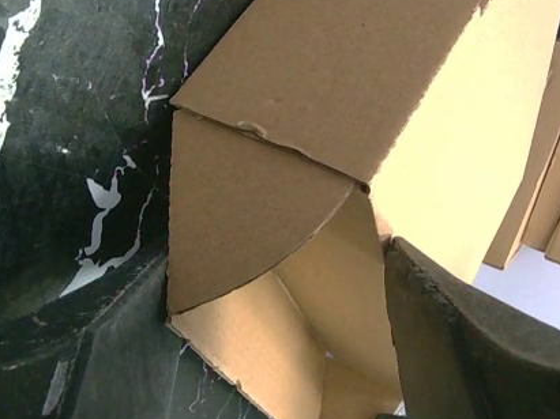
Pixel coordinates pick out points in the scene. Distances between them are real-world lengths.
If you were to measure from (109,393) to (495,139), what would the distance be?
19.6 centimetres

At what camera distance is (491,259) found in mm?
618

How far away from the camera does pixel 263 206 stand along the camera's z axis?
12.7 cm

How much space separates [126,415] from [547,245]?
66.6 cm

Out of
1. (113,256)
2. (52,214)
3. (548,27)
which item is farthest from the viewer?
(548,27)

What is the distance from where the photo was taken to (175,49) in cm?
13.7

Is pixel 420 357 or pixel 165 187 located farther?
pixel 165 187

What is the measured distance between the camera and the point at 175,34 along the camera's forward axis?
0.135 m

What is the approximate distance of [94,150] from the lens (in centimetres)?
12.9

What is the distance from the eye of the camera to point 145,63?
0.431ft

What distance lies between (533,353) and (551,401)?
0.059 ft

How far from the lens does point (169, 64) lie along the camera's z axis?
138mm

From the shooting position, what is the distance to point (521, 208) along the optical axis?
1.953 ft

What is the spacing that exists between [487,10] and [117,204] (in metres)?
0.115

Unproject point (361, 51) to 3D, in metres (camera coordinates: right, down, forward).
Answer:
(0.021, -0.042, 0.137)

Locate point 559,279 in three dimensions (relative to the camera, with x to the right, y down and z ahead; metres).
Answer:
(0.404, 0.101, 0.766)

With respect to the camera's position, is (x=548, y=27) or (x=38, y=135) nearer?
(x=38, y=135)
